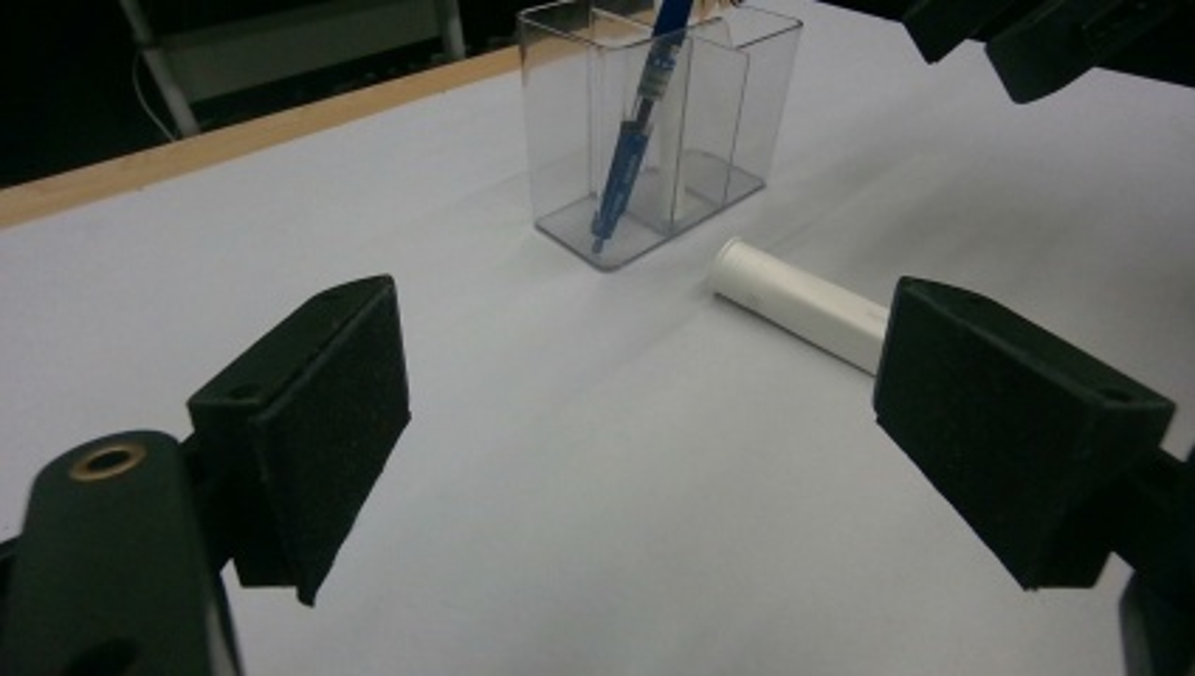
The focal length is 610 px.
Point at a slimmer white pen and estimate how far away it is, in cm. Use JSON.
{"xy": [790, 297], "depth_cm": 24.7}
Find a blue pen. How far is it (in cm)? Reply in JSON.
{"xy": [607, 215], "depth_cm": 27.3}
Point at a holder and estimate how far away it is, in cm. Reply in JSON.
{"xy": [714, 111], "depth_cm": 27.5}
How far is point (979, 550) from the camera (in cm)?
18.9
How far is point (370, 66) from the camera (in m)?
2.01
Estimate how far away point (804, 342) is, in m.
0.26
